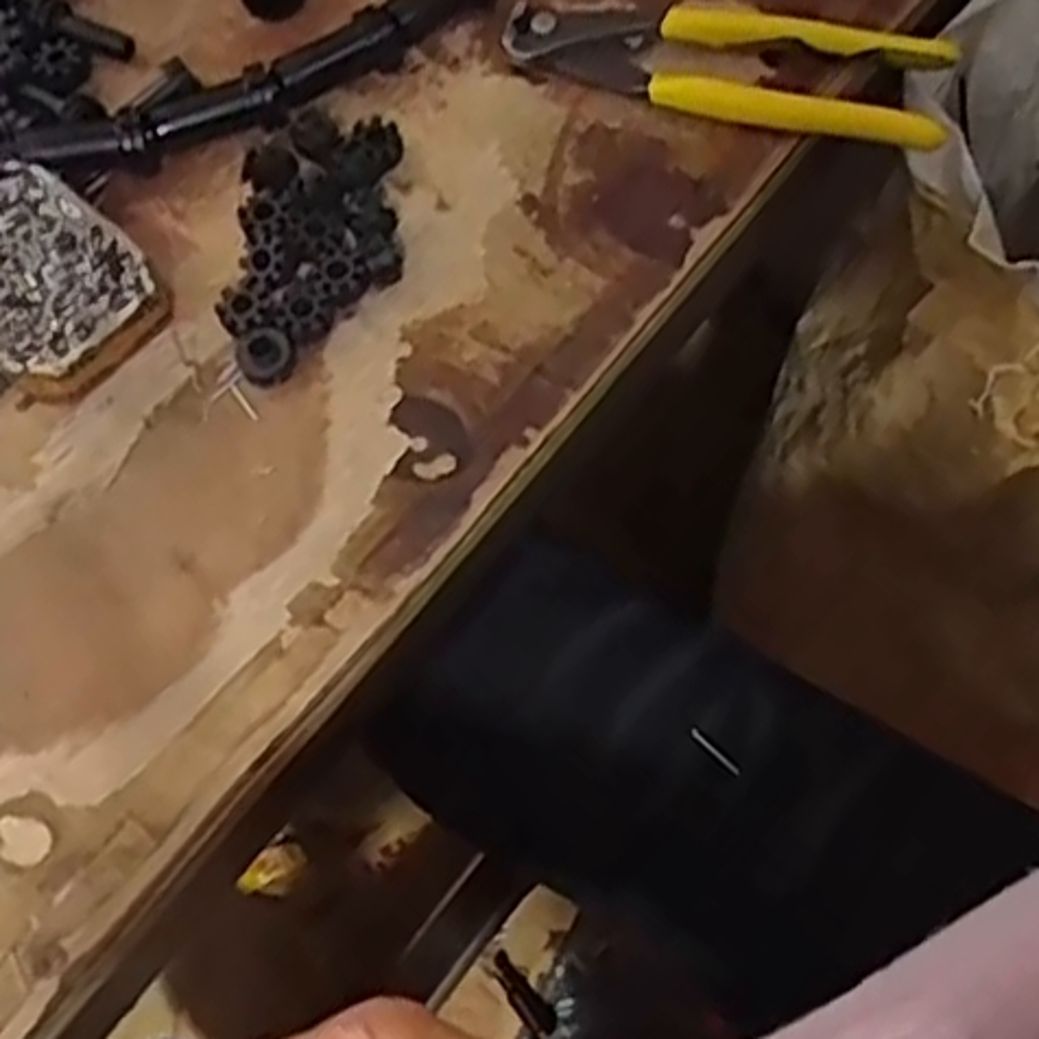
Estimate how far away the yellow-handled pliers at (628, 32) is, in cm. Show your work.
Edge pixels: (504, 51), (942, 126)
True size parallel to the image plane ≈ 16.5 cm
Apparent size = √((942 − 504)² + (126 − 51)²) = 444 px
Focal length ≈ 1250 px
Distance = focal length × true size ÷ apparent size = 1250 × 16.5 ÷ 444 = 46.5 cm
